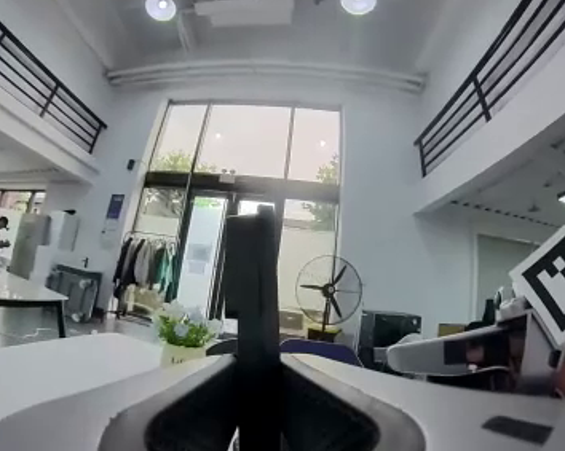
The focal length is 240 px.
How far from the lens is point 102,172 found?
145.31 inches

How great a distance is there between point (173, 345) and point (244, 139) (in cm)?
420.1

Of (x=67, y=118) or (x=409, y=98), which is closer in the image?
(x=67, y=118)

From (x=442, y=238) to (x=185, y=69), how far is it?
17.806 ft

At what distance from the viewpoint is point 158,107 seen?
4101mm

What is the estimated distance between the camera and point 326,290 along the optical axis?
257.1 cm

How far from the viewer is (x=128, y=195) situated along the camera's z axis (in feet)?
11.750

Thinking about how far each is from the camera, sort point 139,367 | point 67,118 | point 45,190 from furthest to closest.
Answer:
point 45,190, point 67,118, point 139,367

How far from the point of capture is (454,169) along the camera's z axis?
106.75 inches

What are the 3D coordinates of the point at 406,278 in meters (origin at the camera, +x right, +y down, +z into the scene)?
(1.853, 0.765, 3.390)

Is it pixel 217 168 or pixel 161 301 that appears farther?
pixel 217 168

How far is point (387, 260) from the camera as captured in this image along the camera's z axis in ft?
11.368

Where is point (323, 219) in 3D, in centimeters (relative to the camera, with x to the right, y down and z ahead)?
(66.4, -10.6, 393.3)

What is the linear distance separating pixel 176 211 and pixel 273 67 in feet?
10.194

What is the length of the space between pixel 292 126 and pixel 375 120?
4.962ft

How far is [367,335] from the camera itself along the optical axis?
2.580 meters

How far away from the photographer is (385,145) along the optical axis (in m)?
3.974

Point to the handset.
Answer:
[251,370]
